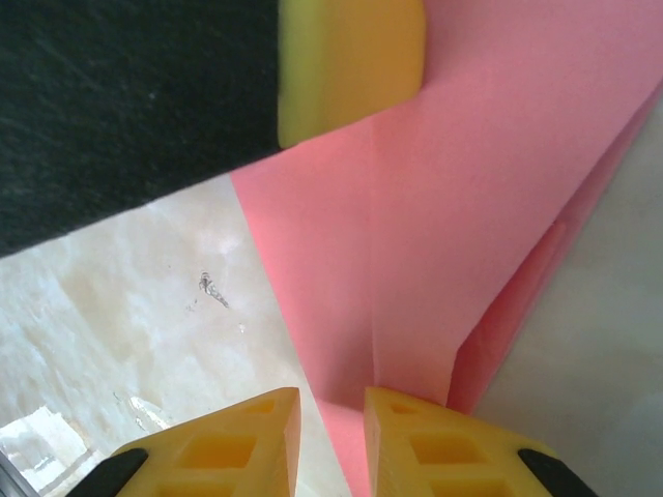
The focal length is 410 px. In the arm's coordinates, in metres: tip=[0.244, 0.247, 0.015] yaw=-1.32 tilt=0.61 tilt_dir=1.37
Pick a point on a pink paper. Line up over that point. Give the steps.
Pink paper: at (397, 225)
Spot straight below the gripper: (349, 393)
Offset right in the picture ≈ 0.012 m
Offset up in the picture ≈ 0.042 m
Picture right, in the arm's axes = (cos(yaw), sin(yaw)) = (cos(-1.32), sin(-1.32)) = (0.248, -0.969)
Picture up, in the arm's axes = (-sin(yaw), cos(yaw)) = (0.969, 0.248)
Move = offset right × picture right + offset up × picture up = 0.012 × (0.248, -0.969) + 0.042 × (0.969, 0.248) = (0.044, -0.001) m
Goal = tip + move = (0.244, 0.247) + (0.044, -0.001) = (0.288, 0.246) m
Distance to move = √(0.044² + (-0.001)²) = 0.044 m
Lined up to begin with (within 0.02 m)? 0.044 ≥ 0.02, so no
